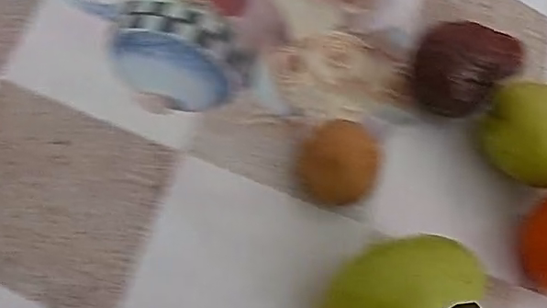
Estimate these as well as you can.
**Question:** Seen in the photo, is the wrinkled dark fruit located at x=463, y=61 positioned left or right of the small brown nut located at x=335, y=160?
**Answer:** right

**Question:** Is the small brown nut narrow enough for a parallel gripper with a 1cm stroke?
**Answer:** no

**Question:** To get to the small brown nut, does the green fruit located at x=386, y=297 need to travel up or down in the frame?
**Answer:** up

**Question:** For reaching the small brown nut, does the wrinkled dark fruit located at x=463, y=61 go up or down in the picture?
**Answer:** down

